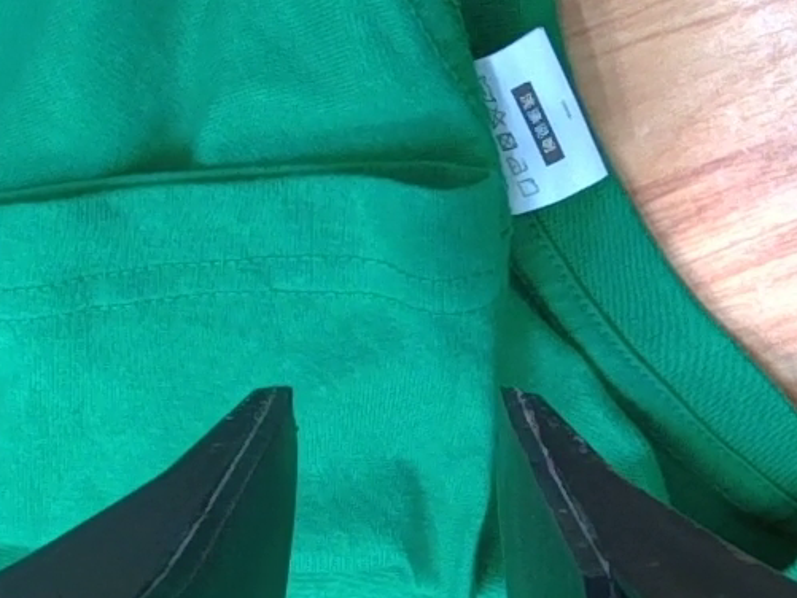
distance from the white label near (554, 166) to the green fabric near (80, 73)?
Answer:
I'd say 8.8 centimetres.
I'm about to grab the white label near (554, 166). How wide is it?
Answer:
Somewhere near 1.6 centimetres.
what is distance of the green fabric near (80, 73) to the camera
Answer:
About 18.7 centimetres from the camera.
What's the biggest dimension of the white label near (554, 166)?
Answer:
2.9 centimetres or so.
